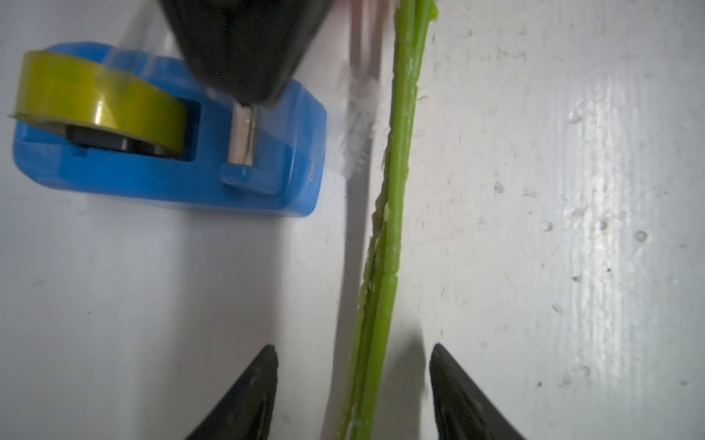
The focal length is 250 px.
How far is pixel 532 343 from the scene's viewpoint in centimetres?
9.4

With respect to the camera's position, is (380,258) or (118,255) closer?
(380,258)

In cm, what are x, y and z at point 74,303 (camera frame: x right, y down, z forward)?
(-17.4, 5.2, 15.5)

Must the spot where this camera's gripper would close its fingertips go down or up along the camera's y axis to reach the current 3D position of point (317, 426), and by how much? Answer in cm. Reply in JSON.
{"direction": "down", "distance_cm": 4.0}

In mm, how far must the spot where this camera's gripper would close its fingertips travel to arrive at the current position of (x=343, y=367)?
22

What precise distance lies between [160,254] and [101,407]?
0.095 m

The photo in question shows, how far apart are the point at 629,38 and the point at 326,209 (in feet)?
0.428

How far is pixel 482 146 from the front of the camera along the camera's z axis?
10.1 centimetres

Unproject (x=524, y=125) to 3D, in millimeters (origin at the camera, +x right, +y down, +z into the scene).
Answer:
(69, -33, 98)

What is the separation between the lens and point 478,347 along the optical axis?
3.87 inches

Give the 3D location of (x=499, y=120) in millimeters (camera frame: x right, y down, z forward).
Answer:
(60, -36, 100)

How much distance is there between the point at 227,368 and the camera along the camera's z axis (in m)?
0.126

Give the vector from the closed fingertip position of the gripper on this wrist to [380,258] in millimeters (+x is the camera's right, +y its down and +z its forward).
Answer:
(12, -33, 9)

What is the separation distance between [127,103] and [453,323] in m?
0.140

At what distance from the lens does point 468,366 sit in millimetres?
99

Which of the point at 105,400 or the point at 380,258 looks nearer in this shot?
the point at 380,258

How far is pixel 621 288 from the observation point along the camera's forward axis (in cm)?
8.8

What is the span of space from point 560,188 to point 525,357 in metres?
0.062

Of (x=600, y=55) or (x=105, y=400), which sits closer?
(x=600, y=55)

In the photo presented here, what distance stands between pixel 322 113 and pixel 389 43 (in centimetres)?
4.3

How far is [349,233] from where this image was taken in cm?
11.3

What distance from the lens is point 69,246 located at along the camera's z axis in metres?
0.158

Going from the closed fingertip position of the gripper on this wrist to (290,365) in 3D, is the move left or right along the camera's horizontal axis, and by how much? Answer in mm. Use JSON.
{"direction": "left", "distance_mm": 29}

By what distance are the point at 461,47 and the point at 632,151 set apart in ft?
0.239

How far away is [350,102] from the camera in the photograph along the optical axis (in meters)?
0.116
